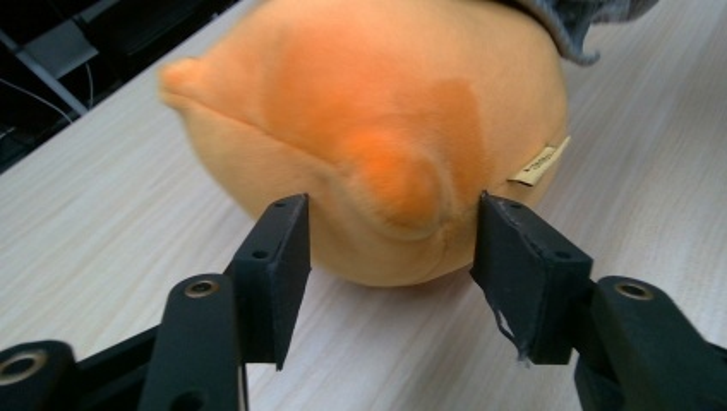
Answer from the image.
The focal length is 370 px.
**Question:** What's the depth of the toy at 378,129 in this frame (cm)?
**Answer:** I'd say 11.0 centimeters.

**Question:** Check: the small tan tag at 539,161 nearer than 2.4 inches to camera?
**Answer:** no

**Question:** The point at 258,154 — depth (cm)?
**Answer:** Roughly 11.7 centimeters from the viewpoint.

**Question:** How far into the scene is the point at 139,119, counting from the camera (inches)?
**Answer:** Depth: 12.2 inches.

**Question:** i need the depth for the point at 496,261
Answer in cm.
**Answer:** Maybe 9.1 centimeters.

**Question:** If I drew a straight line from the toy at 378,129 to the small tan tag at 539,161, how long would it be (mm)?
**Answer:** Looks like 50 millimeters.

